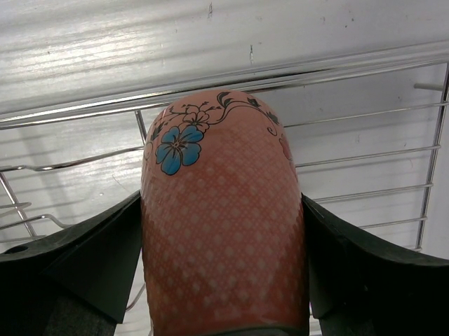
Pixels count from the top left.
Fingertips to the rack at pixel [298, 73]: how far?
4 in away.
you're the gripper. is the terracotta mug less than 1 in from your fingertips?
no
